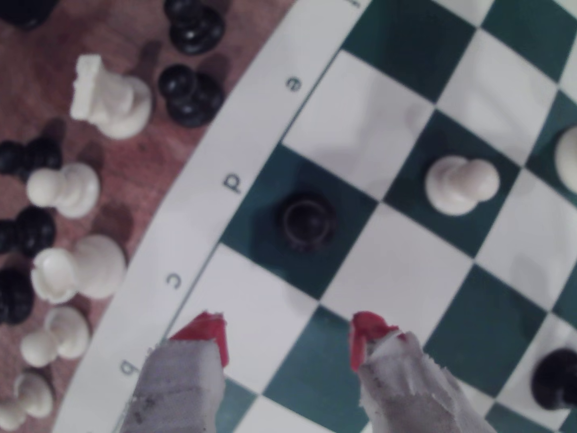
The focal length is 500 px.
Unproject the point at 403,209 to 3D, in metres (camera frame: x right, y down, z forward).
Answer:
(0.037, -0.002, 0.156)

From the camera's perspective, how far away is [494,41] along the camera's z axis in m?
0.15

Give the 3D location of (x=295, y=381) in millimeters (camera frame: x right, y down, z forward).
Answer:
(2, 55, 157)

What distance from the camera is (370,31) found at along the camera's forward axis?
156mm

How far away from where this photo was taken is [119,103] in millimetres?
141

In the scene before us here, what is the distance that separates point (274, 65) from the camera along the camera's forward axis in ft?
0.52

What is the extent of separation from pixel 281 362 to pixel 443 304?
5.7cm

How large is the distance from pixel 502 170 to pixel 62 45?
0.17m

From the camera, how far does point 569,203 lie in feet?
0.51

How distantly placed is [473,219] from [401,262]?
2.9 cm

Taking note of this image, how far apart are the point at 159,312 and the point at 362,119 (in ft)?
0.30

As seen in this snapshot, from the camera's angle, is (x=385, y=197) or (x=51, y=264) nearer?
(x=51, y=264)

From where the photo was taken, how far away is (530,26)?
15.4cm

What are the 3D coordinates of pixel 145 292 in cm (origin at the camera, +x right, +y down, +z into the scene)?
(-4.8, 2.5, 15.9)

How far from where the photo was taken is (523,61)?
0.15 meters

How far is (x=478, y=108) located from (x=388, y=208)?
4.8cm

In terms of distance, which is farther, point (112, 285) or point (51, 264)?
point (112, 285)

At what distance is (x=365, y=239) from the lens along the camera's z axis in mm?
157

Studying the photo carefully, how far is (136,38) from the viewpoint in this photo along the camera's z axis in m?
0.16

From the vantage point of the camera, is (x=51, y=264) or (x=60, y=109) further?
(x=60, y=109)

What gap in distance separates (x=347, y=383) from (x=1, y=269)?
13.4cm
